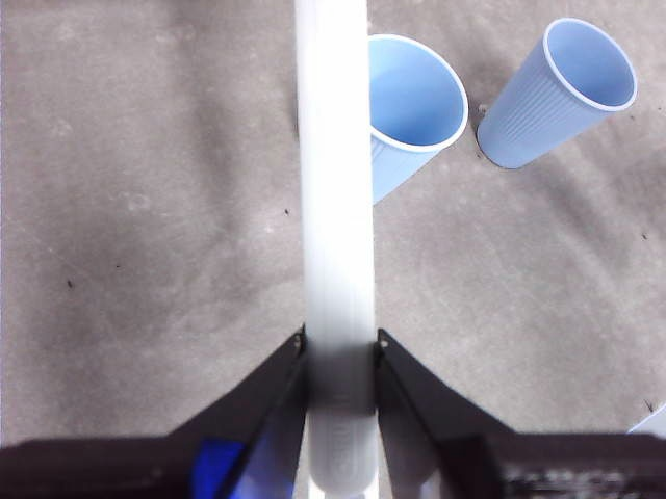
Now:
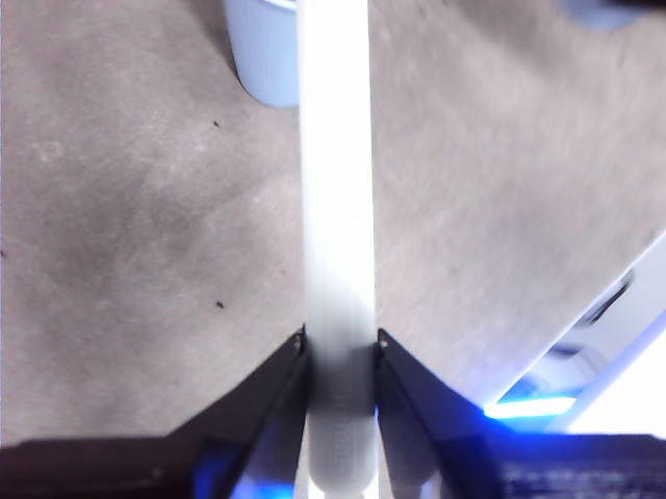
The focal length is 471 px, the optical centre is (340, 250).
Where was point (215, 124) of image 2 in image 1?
[286, 211]
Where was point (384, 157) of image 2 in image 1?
[425, 274]
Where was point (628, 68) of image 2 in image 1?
[648, 244]
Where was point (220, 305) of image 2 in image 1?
hidden
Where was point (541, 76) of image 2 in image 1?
[572, 234]
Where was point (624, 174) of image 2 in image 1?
[635, 339]
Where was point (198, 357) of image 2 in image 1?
hidden
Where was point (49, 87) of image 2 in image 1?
[152, 148]
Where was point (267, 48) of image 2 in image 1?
hidden
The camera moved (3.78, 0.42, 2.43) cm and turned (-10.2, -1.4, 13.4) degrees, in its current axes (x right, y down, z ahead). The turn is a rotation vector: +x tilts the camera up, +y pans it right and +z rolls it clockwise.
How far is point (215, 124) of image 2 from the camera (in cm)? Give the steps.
In image 1: (286, 211)
Lens distortion: small
Corrected for the turn = (286, 211) rotated by (10.2, 1.4, -13.4) degrees = (278, 138)
Shift in x = 278 - 215 = 63 px
Pixels from centre = 278 - 340 = -62 px
Depth = (focal length * move right - pixels from centre * move ahead) / shift = (471 * 3.78 - (-62) * 2.43) / 63 = (1780.38 - (-150.66)) / 63 = 1931.04 / 63 = 30.7 cm
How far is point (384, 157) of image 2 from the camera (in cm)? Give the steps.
In image 1: (425, 274)
Lens distortion: small
Corrected for the turn = (425, 274) rotated by (10.2, 1.4, -13.4) degrees = (431, 168)
Shift in x = 431 - 384 = 47 px
Pixels from centre = 431 - 340 = 91 px
Depth = (focal length * move right - pixels from centre * move ahead) / shift = (471 * 3.78 - 91 * 2.43) / 47 = (1780.38 - 221.13) / 47 = 1559.25 / 47 = 33.2 cm
